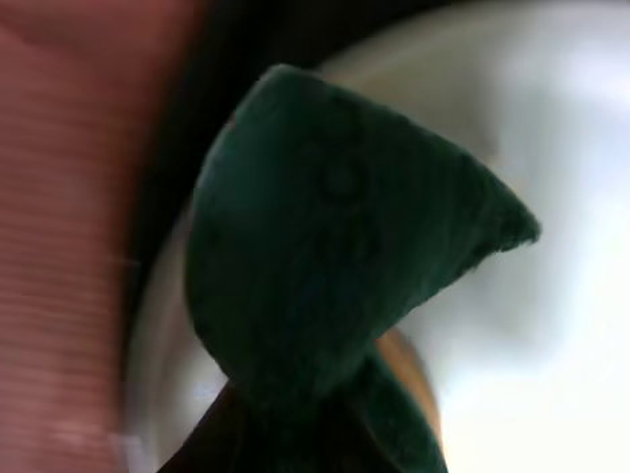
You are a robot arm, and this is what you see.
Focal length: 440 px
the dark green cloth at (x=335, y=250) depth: 7.5 cm
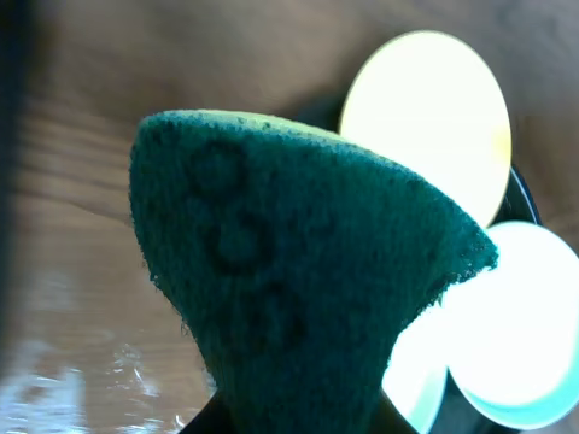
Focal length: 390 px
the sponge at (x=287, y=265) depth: 5.9 cm
